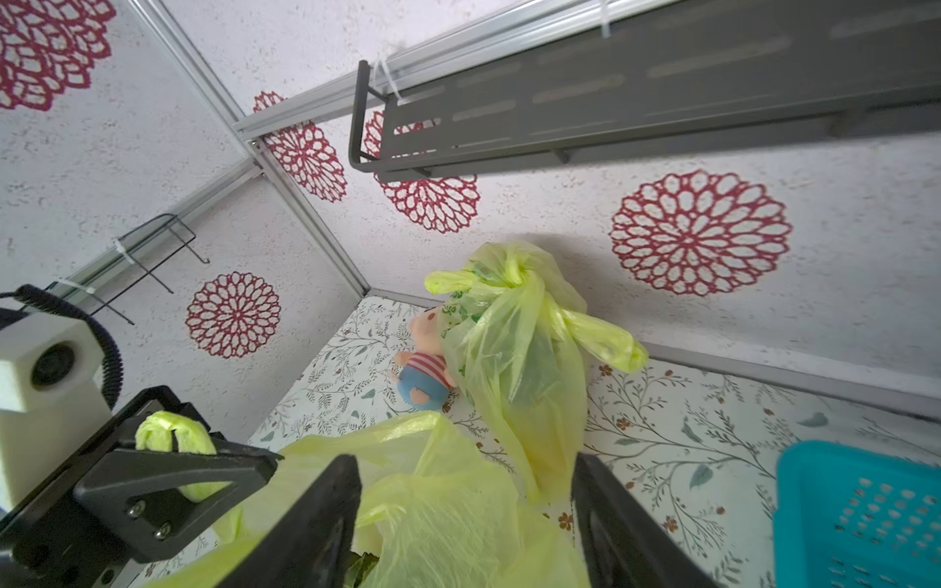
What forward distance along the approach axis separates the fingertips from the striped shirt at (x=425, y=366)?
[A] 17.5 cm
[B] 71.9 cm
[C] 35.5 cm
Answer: [C]
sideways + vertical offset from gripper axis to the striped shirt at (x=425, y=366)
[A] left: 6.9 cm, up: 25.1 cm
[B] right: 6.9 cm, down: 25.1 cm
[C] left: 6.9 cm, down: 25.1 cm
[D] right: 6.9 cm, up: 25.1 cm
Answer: [C]
